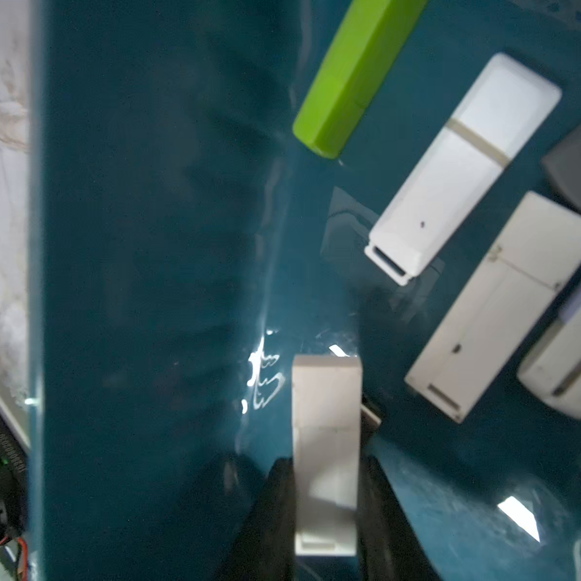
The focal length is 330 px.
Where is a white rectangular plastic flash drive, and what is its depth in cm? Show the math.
Location: (510, 99)
Opposite edges: (427, 149), (486, 191)
Size in pixels = √((486 − 427)² + (191 − 149)²) = 72 px
Physical size ≈ 1.8 cm
Depth = focal length × physical size / size in pixels = 330 × 1.8 / 72 = 8.2 cm
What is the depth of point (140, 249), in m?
0.082
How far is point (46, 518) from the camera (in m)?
0.082
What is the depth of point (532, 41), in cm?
7.6
